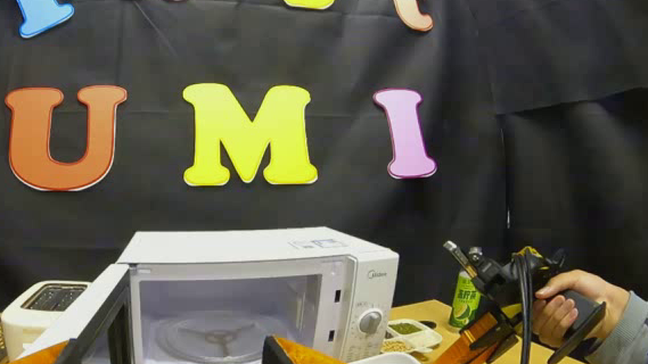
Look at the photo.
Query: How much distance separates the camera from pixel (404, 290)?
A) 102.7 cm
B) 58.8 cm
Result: A)
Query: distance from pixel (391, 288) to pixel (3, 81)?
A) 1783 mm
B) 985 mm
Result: B)
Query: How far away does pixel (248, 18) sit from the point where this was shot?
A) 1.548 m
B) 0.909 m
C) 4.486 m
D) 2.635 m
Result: B)
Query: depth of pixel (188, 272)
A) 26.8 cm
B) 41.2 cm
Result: B)
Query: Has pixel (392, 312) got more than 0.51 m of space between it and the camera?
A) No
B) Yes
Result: B)
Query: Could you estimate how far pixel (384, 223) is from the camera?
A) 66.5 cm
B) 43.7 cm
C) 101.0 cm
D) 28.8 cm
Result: C)
